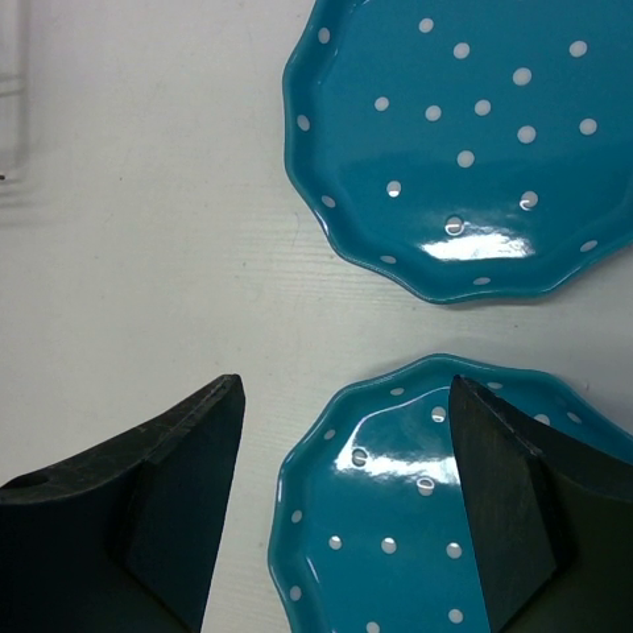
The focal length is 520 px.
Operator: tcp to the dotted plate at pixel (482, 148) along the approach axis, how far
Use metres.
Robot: 0.143 metres
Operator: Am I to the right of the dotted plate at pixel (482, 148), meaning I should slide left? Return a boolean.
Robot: false
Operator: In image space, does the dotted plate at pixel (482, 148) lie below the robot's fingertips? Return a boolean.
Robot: false
